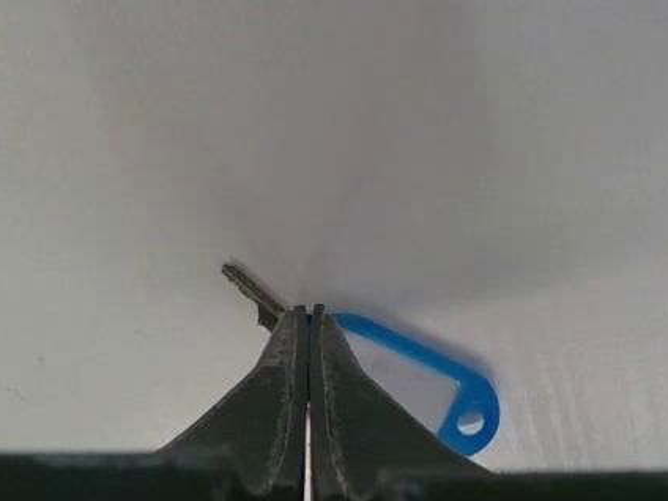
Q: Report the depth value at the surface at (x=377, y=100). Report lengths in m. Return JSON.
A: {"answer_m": 0.144}
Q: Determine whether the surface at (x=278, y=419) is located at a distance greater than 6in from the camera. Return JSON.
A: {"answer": false}
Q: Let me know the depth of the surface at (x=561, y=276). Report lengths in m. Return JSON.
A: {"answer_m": 0.151}
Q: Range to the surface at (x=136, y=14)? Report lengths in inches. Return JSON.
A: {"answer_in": 5.6}
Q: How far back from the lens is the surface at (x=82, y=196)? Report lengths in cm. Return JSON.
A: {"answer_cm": 15.5}
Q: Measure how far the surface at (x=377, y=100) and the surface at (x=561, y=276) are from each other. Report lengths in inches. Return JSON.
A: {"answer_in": 2.2}
